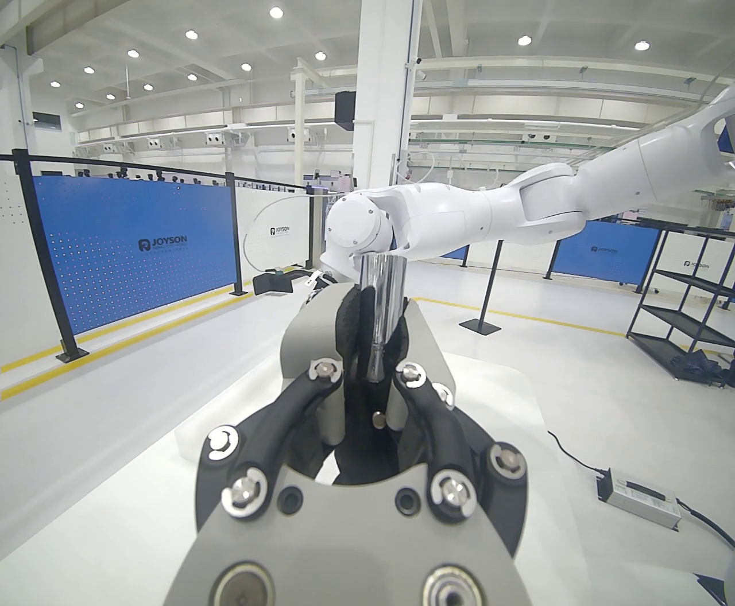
The estimated distance from the surface at (92, 393) to the surface at (607, 123) is 8.04 m.
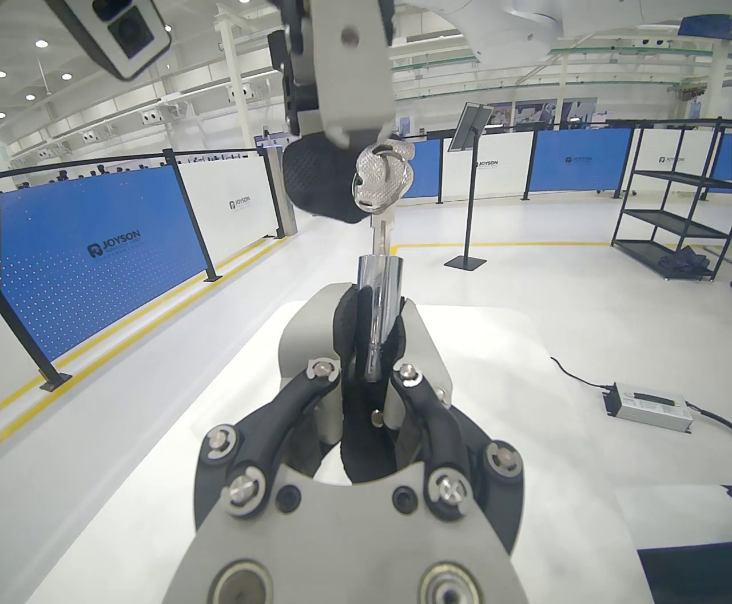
The estimated distance from the surface at (108, 56) to the surface at (255, 445) is 0.18 m.
